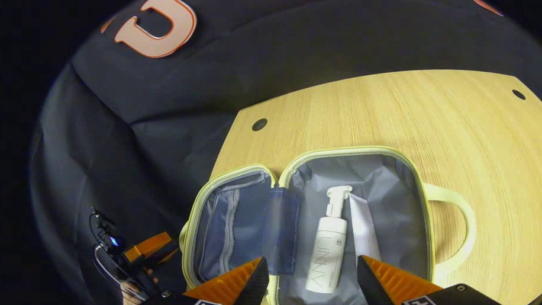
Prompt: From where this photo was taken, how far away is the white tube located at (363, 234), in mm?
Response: Its depth is about 213 mm.

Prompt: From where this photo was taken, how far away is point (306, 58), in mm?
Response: Its depth is about 438 mm.

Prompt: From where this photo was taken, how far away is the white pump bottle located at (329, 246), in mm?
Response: Its depth is about 214 mm.

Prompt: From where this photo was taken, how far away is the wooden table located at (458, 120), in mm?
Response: Its depth is about 257 mm.

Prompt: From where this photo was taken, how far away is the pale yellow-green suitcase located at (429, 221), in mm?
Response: Its depth is about 145 mm.

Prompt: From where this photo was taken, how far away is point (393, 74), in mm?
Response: Its depth is about 440 mm.

